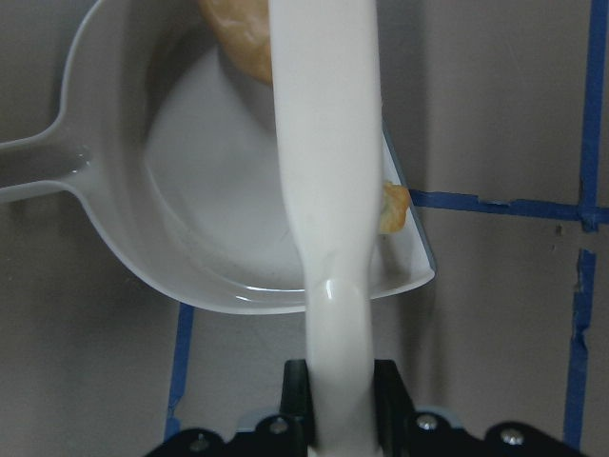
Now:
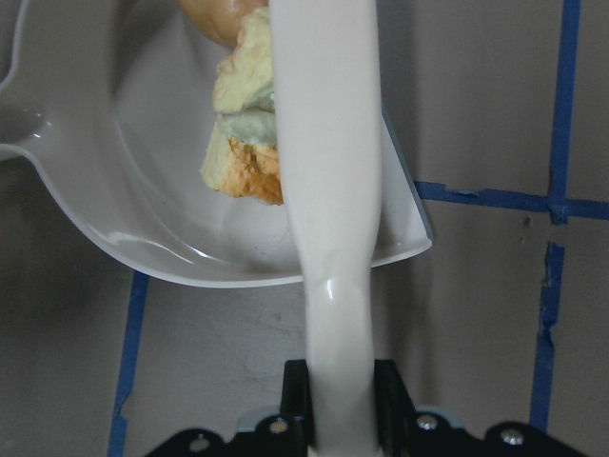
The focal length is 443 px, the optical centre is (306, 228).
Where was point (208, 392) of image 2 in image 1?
[255, 395]
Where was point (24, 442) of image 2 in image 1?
[84, 442]
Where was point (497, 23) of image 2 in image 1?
[525, 39]
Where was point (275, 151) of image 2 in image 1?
hidden
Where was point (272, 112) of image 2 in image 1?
hidden
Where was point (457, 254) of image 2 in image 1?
[490, 262]
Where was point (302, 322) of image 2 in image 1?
hidden
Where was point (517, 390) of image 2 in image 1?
[551, 392]
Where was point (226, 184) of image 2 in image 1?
moved
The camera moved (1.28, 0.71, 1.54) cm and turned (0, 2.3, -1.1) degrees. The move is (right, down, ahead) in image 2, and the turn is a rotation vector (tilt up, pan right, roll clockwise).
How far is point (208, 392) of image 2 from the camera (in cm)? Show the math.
Same point in image 1: (255, 395)
Lens distortion: small
Corrected for the turn = (255, 395) rotated by (0, -2.3, 1.1) degrees = (234, 395)
Shift in x = 234 − 208 = 26 px
Pixels from centre = 234 − 306 = -72 px
Depth = (focal length × move right − pixels from centre × move ahead) ÷ shift = (443 × 1.28 − (-72) × 1.54) ÷ 26 = (567.04 − (-110.88)) ÷ 26 = 677.92 ÷ 26 = 26.1 cm
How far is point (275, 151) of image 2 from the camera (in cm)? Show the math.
Same point in image 1: hidden, so can't triangulate
Depth ≈ 21.9 cm
